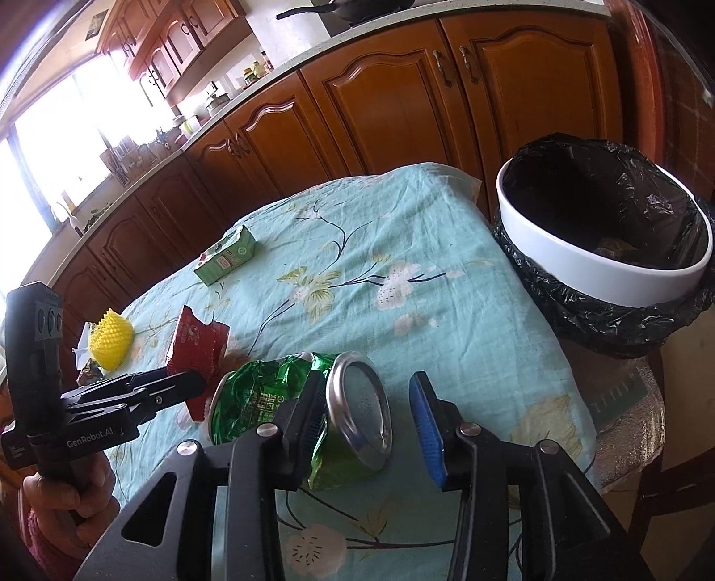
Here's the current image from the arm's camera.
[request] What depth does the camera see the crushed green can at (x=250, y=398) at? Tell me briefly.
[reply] Estimated at 13.7 cm.
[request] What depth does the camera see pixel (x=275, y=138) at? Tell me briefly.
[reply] Estimated at 87.3 cm.
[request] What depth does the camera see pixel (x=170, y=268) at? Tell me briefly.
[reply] Estimated at 116.9 cm.
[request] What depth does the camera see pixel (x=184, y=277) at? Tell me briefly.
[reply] Estimated at 40.9 cm.
